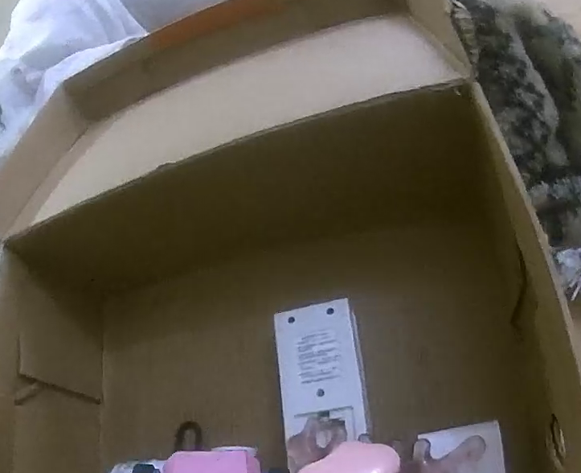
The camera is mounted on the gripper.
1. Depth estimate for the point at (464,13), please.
208 mm
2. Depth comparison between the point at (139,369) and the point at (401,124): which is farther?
The point at (139,369)
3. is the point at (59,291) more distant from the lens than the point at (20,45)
No
